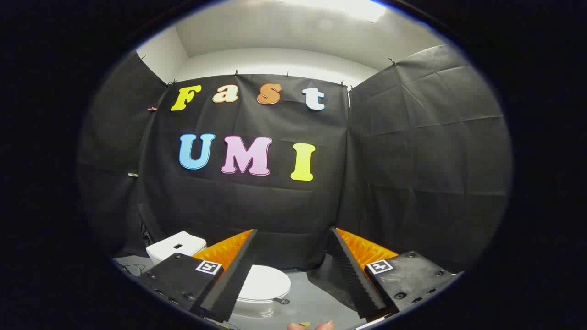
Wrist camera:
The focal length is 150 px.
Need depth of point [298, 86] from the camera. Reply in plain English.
The camera is separated from point [298, 86] by 117.0 centimetres.
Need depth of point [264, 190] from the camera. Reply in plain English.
The camera is separated from point [264, 190] by 103.7 centimetres.
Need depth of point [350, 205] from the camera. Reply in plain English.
The camera is separated from point [350, 205] by 99.9 centimetres.
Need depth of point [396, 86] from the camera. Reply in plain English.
The camera is separated from point [396, 86] by 65.2 centimetres.
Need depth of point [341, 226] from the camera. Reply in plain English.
The camera is separated from point [341, 226] by 103.0 centimetres.
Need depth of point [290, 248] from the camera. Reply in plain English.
The camera is separated from point [290, 248] by 103.8 centimetres.
